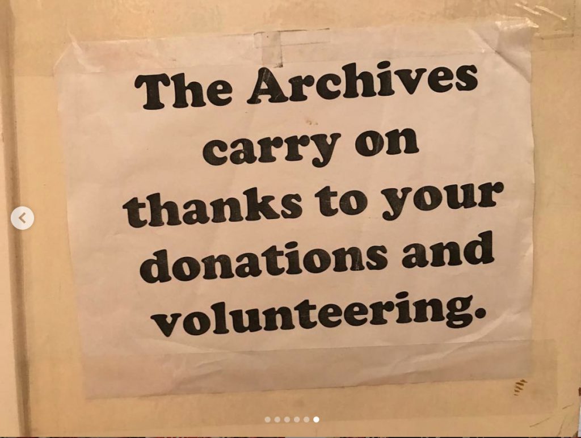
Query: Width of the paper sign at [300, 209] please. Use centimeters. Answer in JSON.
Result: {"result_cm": 27.8}
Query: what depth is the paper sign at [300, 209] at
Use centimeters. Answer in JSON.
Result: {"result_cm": 40.9}
